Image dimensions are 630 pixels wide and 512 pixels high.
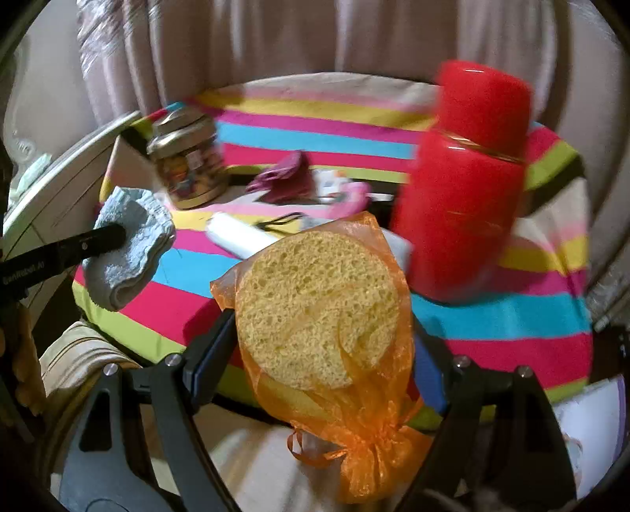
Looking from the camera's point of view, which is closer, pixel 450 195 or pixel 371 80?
pixel 450 195

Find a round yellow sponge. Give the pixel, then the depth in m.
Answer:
(319, 303), 0.102 m

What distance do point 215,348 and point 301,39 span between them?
23.97 inches

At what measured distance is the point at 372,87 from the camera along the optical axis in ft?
1.532

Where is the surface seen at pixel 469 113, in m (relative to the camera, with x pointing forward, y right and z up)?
(0.127, 0.106, 0.093)

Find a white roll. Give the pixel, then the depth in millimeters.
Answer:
[240,238], 285 millimeters

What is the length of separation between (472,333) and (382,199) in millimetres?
241

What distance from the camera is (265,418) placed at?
0.172 metres

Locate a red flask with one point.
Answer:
[464,189]

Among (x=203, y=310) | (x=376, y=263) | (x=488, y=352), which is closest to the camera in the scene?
(x=376, y=263)

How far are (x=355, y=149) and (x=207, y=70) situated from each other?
463mm

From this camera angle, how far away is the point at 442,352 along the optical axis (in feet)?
0.258

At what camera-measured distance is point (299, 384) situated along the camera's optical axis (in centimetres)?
8.7

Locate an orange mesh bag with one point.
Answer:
(366, 445)

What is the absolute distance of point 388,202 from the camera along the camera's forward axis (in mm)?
293

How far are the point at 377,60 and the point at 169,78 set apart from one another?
51.0 centimetres

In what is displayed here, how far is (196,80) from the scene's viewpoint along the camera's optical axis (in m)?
0.482

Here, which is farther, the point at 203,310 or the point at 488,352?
the point at 203,310

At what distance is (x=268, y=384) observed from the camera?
3.50 inches

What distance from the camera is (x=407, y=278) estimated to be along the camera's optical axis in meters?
0.238

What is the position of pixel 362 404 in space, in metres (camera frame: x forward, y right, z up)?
(0.084, 0.018, -0.066)
